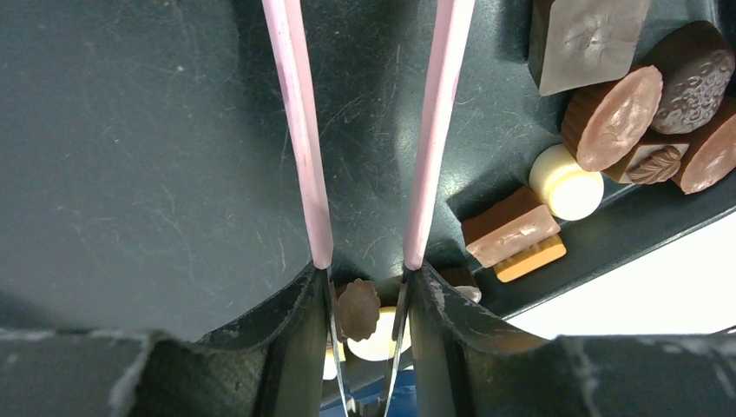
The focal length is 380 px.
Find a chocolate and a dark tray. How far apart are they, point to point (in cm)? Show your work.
Chocolate: at (691, 56), depth ≈ 11.6 cm
Dark tray: at (154, 234), depth ≈ 15.4 cm
Difference in the image plane ≈ 19.8 cm
Depth difference = 15.4 − 11.6 = 3.8 cm
Distance = √(difference in the image plane² + depth difference²) = √(19.8² + 3.8²) = 20.2 cm
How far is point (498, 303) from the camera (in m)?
0.186
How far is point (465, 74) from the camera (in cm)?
12.2
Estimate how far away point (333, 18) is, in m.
0.107
